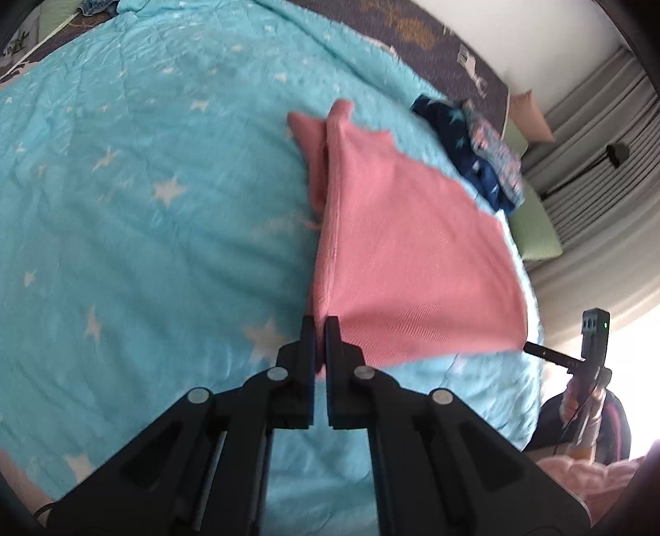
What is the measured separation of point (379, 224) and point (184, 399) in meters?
0.175

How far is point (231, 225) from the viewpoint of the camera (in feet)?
0.496

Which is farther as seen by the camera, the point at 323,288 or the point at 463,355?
the point at 463,355

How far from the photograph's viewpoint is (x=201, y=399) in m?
0.061

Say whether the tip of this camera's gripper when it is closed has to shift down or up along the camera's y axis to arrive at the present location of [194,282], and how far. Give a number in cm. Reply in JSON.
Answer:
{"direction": "up", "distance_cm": 2.3}

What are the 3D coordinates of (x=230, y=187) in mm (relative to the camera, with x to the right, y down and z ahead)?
(-61, -51, 164)

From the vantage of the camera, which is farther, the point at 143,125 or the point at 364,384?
the point at 143,125

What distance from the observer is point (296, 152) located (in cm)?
20.9

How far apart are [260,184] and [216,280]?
8.0cm

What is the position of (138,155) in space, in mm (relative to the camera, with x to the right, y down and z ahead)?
(-146, -86, 156)

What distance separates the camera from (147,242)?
126 millimetres

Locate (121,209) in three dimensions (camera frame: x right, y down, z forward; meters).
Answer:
(-0.132, -0.034, 0.129)

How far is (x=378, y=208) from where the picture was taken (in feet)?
0.662

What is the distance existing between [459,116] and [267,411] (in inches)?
24.04

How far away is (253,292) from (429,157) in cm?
39.1

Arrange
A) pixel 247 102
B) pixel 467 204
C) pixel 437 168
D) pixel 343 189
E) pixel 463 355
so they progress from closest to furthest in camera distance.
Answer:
pixel 343 189 → pixel 463 355 → pixel 247 102 → pixel 467 204 → pixel 437 168

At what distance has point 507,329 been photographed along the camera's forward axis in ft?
0.788

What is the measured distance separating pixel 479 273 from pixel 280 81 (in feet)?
1.139

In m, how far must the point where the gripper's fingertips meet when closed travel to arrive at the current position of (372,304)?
0.048

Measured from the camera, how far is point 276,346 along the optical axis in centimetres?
12.8

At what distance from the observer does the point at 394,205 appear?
0.218 metres

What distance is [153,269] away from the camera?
0.393 feet

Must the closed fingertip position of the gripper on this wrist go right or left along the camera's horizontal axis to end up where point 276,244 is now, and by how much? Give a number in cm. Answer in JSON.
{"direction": "left", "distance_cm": 2.6}

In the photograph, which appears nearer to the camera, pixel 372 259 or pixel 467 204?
pixel 372 259

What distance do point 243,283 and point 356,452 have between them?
0.119 metres

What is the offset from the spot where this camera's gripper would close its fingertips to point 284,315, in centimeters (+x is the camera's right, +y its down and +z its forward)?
(-1.9, -0.5, 0.8)

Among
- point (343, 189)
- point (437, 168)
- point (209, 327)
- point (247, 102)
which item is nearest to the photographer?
point (209, 327)
